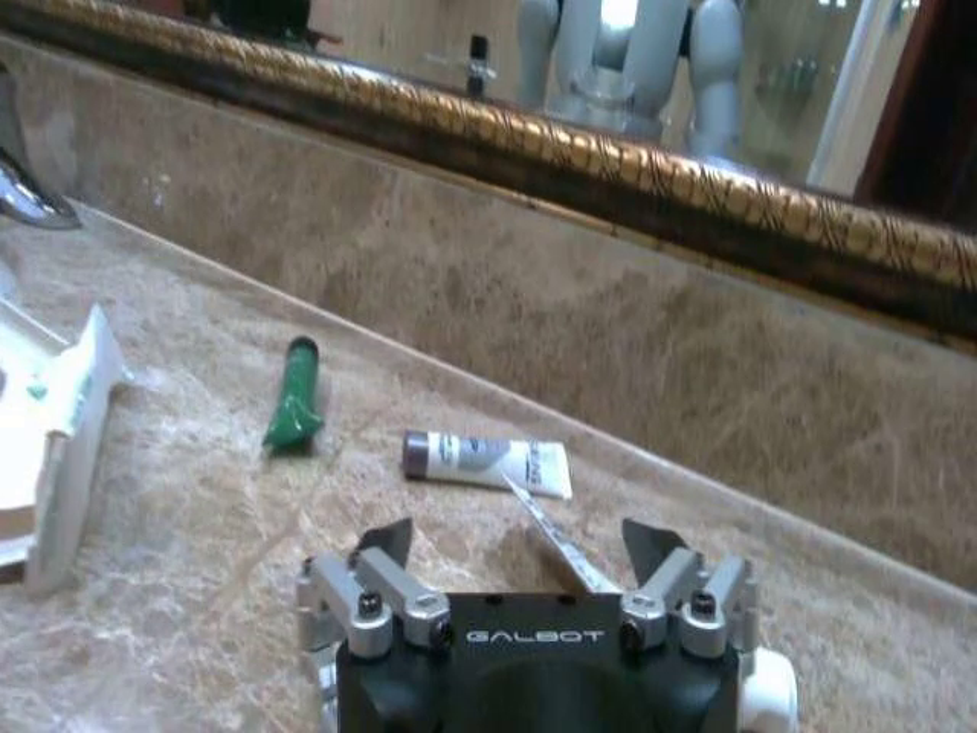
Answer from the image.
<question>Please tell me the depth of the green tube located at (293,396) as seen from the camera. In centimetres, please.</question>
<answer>around 31.8 cm</answer>
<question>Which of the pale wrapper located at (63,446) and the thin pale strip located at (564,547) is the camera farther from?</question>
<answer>the thin pale strip</answer>
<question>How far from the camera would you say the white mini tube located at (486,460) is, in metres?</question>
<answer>around 0.320 m</answer>
